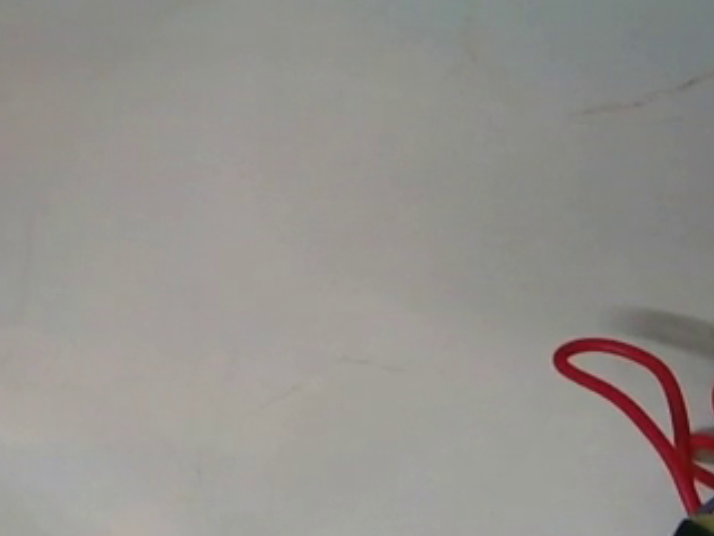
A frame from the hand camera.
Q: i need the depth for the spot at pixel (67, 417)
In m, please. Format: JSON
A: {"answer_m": 0.307}
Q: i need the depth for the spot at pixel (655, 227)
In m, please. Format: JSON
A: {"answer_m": 0.202}
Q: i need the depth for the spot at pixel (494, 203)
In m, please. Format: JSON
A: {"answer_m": 0.225}
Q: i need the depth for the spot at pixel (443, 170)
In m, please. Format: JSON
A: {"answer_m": 0.235}
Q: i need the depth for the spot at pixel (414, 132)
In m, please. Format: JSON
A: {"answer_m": 0.242}
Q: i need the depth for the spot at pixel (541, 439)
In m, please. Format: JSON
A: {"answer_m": 0.209}
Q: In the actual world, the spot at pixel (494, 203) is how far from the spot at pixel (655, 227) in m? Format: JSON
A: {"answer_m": 0.039}
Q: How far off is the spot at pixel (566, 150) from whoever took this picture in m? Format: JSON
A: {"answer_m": 0.216}
